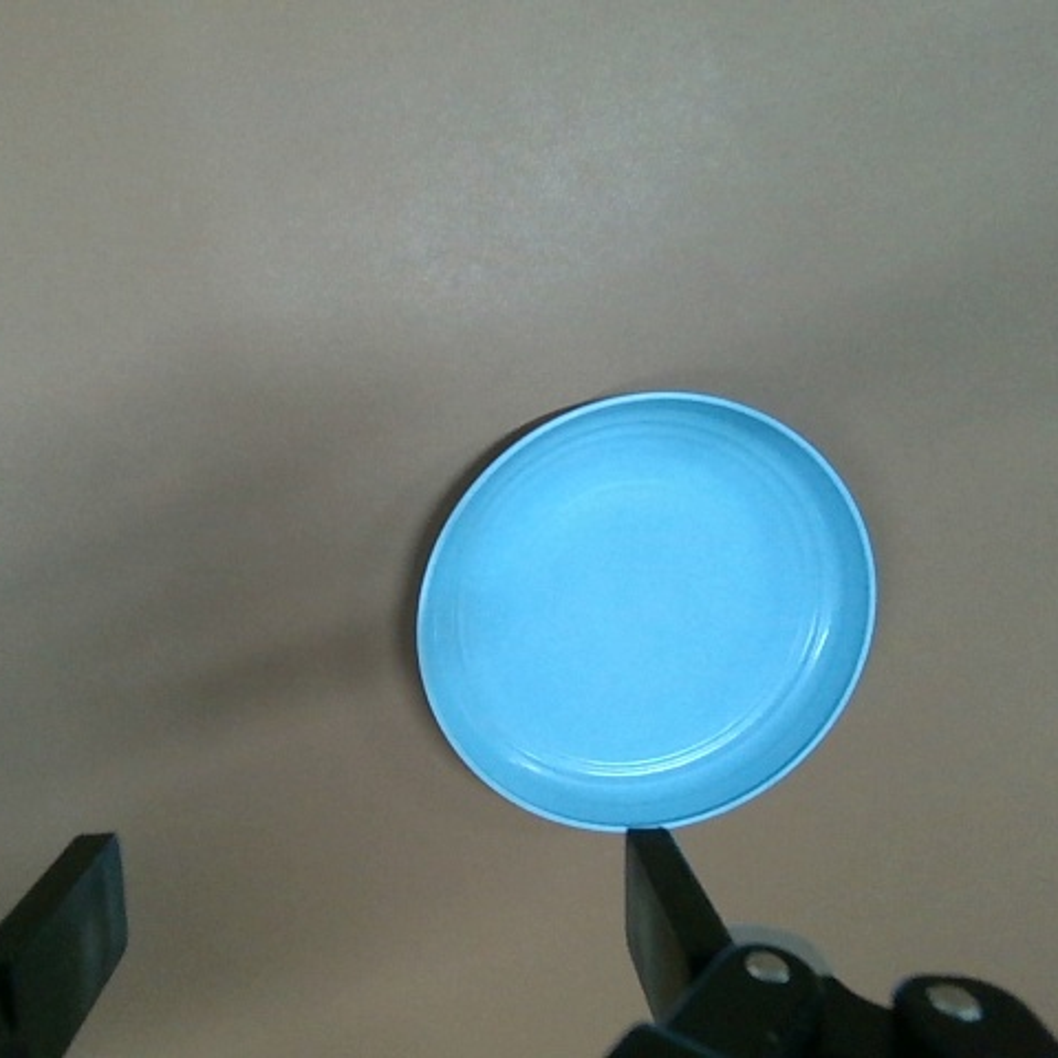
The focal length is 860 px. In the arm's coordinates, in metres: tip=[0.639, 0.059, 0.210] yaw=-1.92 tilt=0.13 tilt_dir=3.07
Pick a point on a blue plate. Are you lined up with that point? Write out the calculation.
Blue plate: at (651, 585)
Spot straight below the gripper: (384, 552)
Error right in the picture ≈ 0.117 m
Error up in the picture ≈ -0.017 m
Picture right, in the arm's axes = (cos(yaw), sin(yaw)) = (cos(-1.92), sin(-1.92)) = (-0.342, -0.940)
Picture up, in the arm's axes = (-sin(yaw), cos(yaw)) = (0.940, -0.342)
Move = error right * picture right + error up * picture up = 0.117 * (-0.342, -0.940) + (-0.017) * (0.940, -0.342) = (-0.056, -0.104) m
New position = tip + move = (0.639, 0.059) + (-0.056, -0.104) = (0.583, -0.045) m
Length of the move = sqrt((-0.056)^2 + (-0.104)^2) = 0.118 m
Lined up (within 0.02 m)? 0.118 >= 0.02, so no
